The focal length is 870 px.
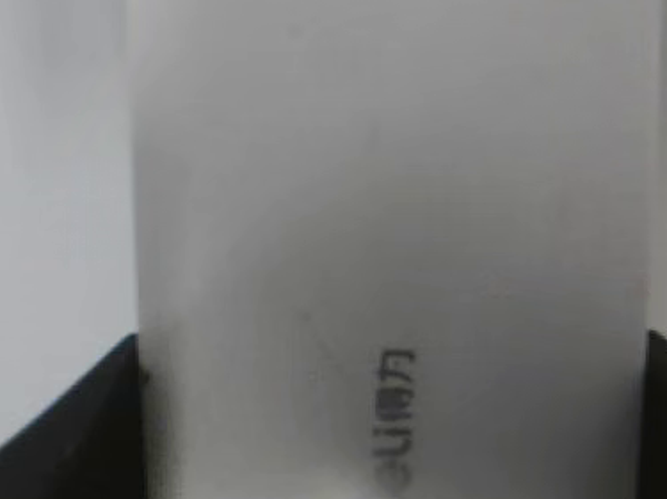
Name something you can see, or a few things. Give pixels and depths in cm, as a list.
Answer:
- eraser (392,222): 10.5 cm

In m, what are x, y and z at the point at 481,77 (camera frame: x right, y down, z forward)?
(0.018, -0.021, 0.102)

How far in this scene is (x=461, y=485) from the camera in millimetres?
110

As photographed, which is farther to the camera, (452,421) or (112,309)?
(112,309)

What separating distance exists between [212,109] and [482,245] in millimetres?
36

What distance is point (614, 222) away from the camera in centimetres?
10.4

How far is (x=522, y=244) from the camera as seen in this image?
10.4cm

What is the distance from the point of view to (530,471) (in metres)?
0.11

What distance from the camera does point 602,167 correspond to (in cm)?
10.3

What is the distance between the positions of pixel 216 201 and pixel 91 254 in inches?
3.31

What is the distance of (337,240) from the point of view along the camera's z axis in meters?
0.11

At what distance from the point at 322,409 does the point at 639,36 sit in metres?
0.06

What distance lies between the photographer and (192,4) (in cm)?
10.4

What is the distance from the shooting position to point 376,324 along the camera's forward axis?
0.351 feet

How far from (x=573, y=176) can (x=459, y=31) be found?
22mm

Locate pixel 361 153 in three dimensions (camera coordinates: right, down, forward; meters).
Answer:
(0.003, -0.012, 0.104)

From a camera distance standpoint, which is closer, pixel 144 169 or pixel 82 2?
pixel 144 169

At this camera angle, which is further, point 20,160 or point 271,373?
point 20,160
